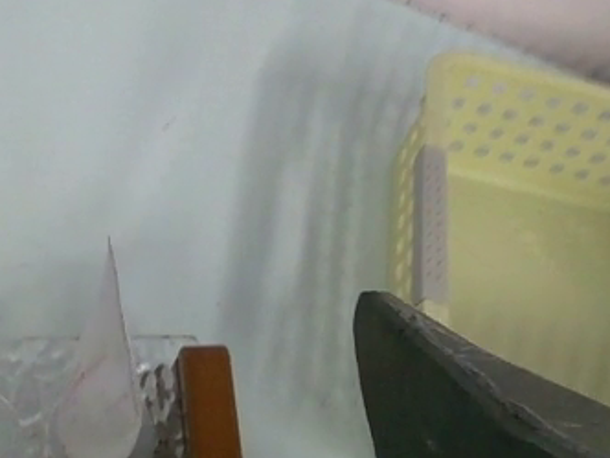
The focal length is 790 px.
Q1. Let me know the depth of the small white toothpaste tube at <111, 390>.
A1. 21.8 cm.

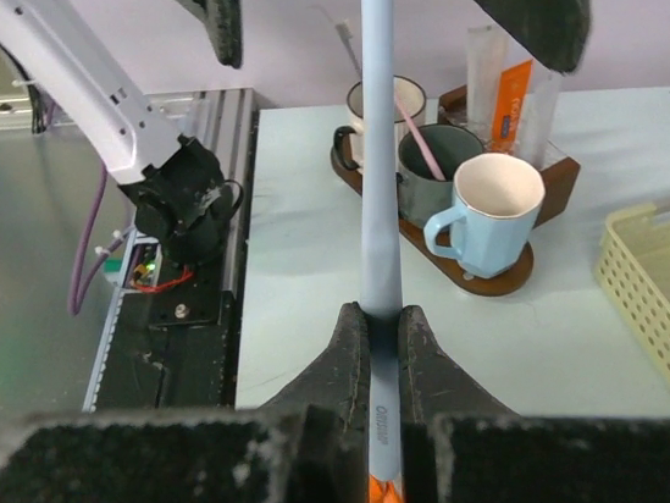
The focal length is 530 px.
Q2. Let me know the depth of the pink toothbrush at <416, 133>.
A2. 55.1 cm.

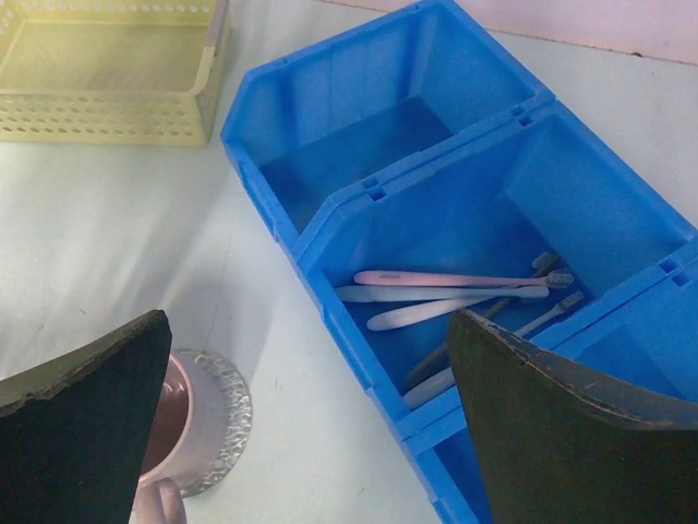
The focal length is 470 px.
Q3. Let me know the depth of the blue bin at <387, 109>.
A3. 50.9 cm.

